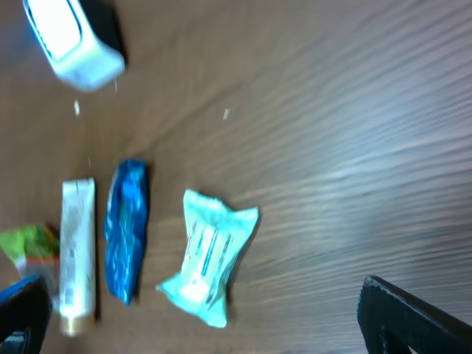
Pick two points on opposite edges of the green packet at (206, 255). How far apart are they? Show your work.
Actual span ≈ 12.7 cm
Endpoints: (190, 312), (222, 204)
Apparent span = √((222 - 190)² + (312 - 204)²) = 113 px
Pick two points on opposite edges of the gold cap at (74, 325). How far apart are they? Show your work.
Actual span ≈ 4.5 cm
Endpoints: (61, 327), (94, 322)
Apparent span = √((94 - 61)² + (327 - 322)²) = 33 px
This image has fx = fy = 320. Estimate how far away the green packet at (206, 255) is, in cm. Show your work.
Depth = focal length · actual span / apparent span = 320 · 12.7 / 113 = 36.0 cm
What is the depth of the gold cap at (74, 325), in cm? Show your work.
Depth = focal length · actual span / apparent span = 320 · 4.5 / 33 = 43.6 cm
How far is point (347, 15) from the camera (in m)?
0.288
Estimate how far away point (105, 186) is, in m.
0.465
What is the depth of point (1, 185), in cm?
63.3
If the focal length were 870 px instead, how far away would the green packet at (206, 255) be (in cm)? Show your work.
Depth = focal length · actual span / apparent span = 870 · 12.7 / 113 = 97.8 cm
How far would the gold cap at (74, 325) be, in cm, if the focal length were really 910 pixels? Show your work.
Depth = focal length · actual span / apparent span = 910 · 4.5 / 33 = 124.1 cm
